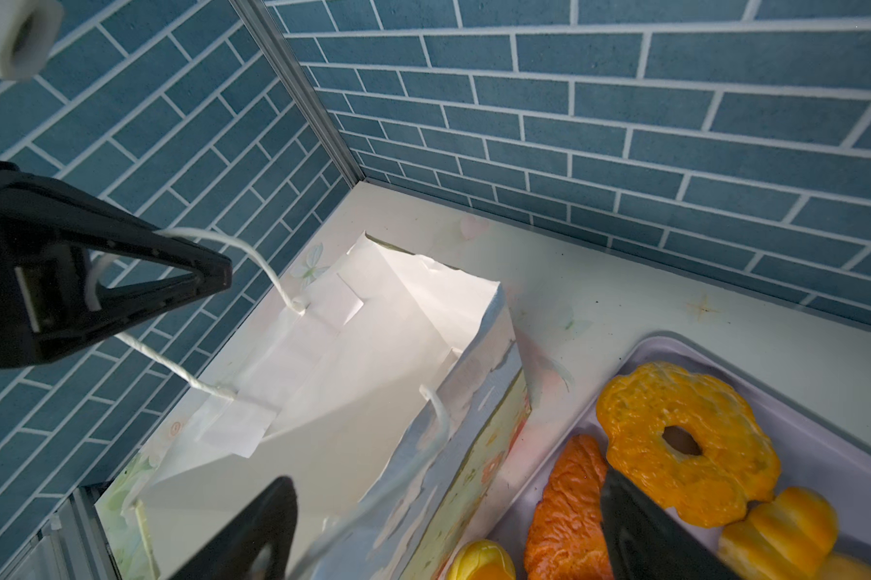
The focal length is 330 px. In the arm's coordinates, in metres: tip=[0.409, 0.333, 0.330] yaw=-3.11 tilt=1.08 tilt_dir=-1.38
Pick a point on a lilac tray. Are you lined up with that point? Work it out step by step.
Lilac tray: pixel (824, 463)
Spot straight below the gripper: (525, 523)
Error right in the picture ≈ 0.278 m
Error up in the picture ≈ 0.039 m
Picture right, in the arm's axes = (cos(yaw), sin(yaw)) = (cos(-3.11), sin(-3.11)) = (-1.000, -0.032)
Picture up, in the arm's axes = (-sin(yaw), cos(yaw)) = (0.032, -1.000)
Move = error right · picture right + error up · picture up = 0.278 · (-1.000, -0.032) + 0.039 · (0.032, -1.000) = (-0.277, -0.048) m
Target = tip + move = (0.409, 0.333) + (-0.277, -0.048) = (0.132, 0.285) m
Length of the move = √((-0.277)² + (-0.048)²) = 0.281 m
Lined up (within 0.02 m)? 0.281 ≥ 0.02, so no
